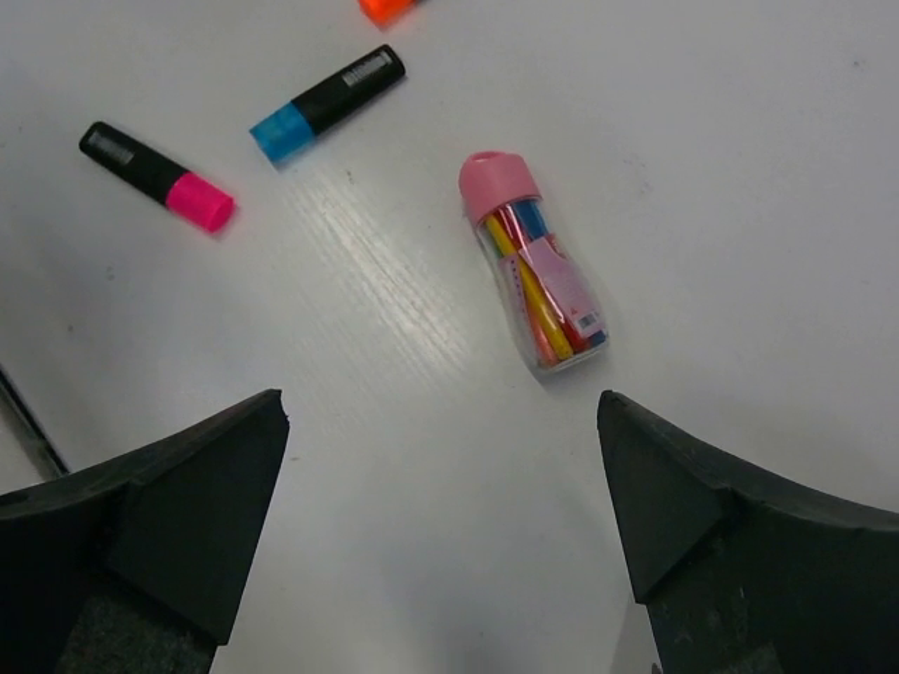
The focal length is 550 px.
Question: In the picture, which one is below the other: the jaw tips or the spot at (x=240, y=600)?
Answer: The spot at (x=240, y=600)

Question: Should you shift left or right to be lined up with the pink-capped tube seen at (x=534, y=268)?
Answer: Right

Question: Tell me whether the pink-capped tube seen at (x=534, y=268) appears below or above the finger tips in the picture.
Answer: Above

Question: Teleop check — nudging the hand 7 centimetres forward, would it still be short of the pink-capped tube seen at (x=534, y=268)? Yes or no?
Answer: Yes

